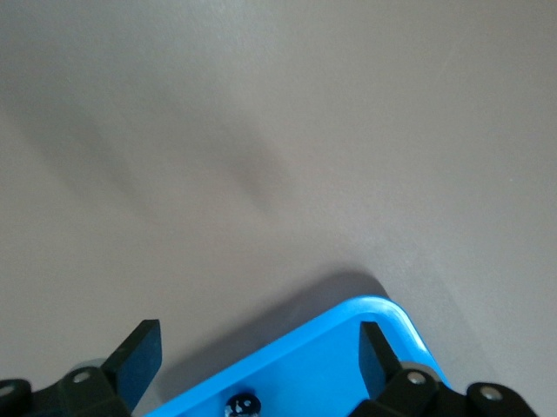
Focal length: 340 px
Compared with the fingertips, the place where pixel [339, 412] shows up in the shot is lower.
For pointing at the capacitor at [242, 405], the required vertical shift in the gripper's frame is down.
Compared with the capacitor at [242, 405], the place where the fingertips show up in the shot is higher.
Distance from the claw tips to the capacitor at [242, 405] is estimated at 157 mm.
